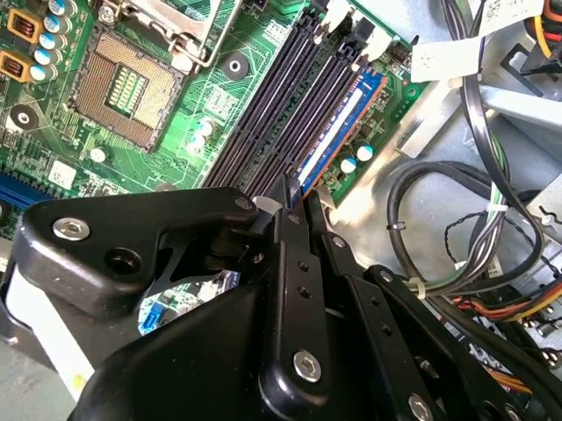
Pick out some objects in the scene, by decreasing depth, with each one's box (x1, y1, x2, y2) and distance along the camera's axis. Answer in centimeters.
1. green motherboard: [0, 0, 423, 199], 16.5 cm
2. black cable bundle: [387, 0, 562, 419], 14.8 cm

